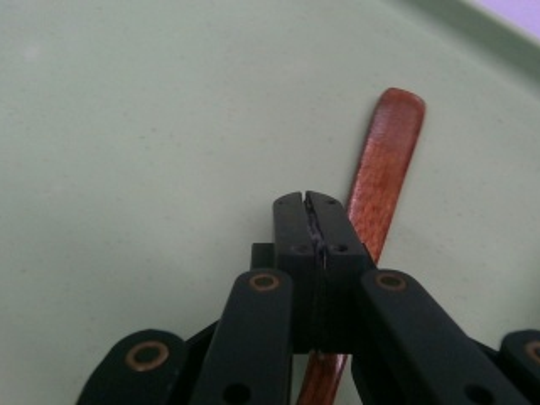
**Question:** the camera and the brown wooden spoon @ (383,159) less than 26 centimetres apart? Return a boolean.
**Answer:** true

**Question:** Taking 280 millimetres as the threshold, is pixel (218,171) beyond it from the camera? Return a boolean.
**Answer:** false

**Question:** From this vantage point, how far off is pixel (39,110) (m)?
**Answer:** I'd estimate 0.131 metres.

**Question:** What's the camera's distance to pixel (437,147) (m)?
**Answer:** Somewhere near 0.123 metres.

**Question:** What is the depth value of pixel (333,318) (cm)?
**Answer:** It's about 7.6 centimetres away.

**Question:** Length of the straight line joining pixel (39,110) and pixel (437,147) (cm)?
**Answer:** It comes to 14.0 centimetres.

